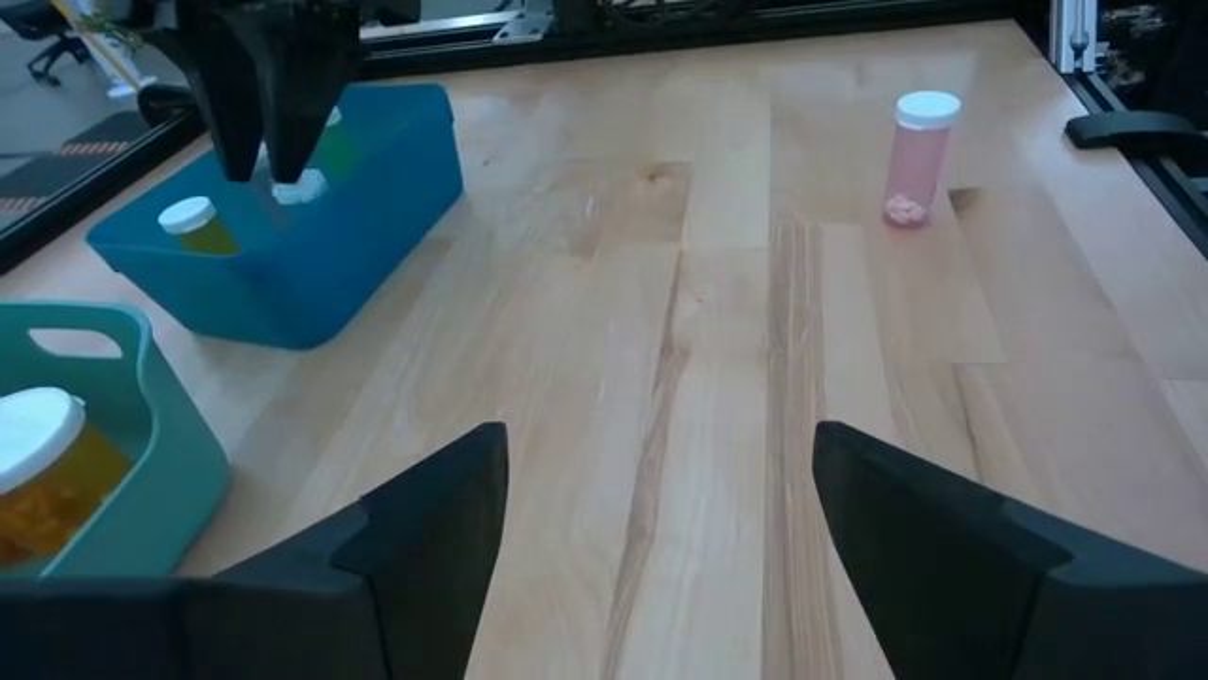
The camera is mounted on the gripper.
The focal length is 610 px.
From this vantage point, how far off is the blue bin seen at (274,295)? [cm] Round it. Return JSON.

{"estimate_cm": 29}

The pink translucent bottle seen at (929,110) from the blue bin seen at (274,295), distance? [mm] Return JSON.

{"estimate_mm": 314}

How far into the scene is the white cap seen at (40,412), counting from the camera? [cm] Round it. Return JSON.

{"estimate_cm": 21}

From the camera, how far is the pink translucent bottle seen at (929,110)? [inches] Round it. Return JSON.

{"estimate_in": 11}

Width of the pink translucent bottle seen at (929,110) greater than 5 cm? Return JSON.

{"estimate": false}

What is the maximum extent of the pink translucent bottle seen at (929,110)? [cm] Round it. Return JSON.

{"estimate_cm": 6}

